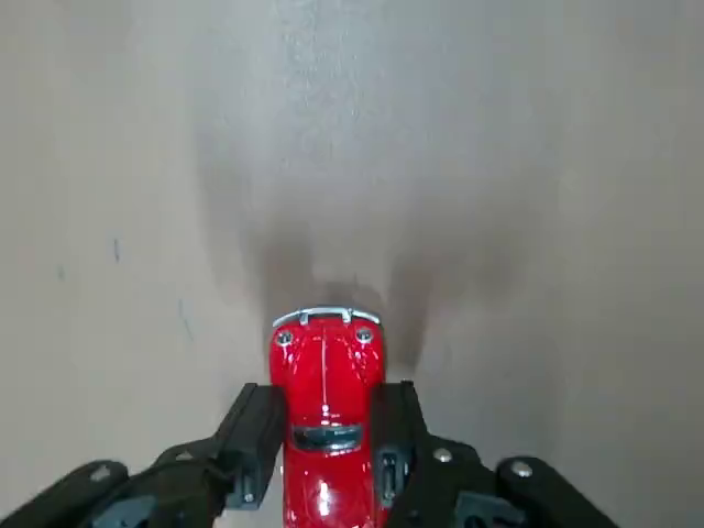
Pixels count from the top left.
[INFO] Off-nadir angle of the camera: 11 deg
